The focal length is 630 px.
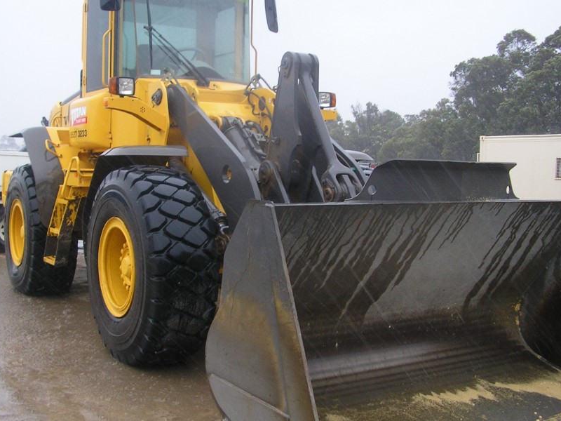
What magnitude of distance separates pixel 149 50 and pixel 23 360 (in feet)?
7.99

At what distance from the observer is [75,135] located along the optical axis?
5.44 m

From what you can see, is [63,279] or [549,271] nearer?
[549,271]

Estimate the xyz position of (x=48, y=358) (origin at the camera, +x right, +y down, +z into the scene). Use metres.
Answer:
(-1.61, 1.02, 4.36)

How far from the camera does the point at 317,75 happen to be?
3959 millimetres

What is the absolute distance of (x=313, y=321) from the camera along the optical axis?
9.86 ft

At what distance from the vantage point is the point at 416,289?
10.7 feet

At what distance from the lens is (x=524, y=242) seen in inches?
140

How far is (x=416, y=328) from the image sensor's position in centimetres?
327

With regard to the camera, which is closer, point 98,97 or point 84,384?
point 84,384

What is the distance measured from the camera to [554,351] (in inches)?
139

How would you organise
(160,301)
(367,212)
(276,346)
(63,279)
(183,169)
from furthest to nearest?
1. (63,279)
2. (183,169)
3. (160,301)
4. (367,212)
5. (276,346)

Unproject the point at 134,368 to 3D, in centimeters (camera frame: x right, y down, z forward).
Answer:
(-94, 101, 405)

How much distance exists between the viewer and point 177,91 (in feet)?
14.7

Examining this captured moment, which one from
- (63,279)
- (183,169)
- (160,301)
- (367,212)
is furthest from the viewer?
(63,279)

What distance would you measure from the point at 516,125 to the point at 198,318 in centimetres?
2085

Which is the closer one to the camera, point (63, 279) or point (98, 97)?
point (98, 97)

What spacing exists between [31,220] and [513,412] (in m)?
4.60

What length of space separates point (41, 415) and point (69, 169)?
2.52m

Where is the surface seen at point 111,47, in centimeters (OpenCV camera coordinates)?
(-130, -126, 487)

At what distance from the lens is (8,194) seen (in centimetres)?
666

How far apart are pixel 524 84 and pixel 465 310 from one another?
21.1m

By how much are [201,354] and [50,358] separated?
105 centimetres
